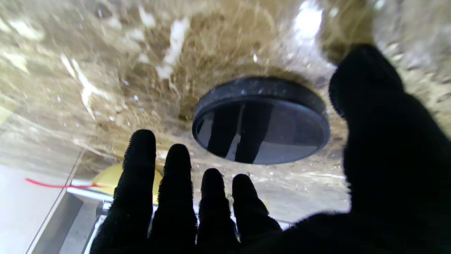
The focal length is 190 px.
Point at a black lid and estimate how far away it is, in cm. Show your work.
Pixel: (260, 119)
Opposite edges: (193, 120), (328, 120)
Size in pixels = 328 − 193 = 135 px
Real size ≈ 7.9 cm
Depth = focal length × real size / size in pixels = 190 × 7.9 / 135 = 11.1 cm
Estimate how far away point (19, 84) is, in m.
0.143
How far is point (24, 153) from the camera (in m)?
0.314
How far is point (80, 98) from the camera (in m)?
0.146
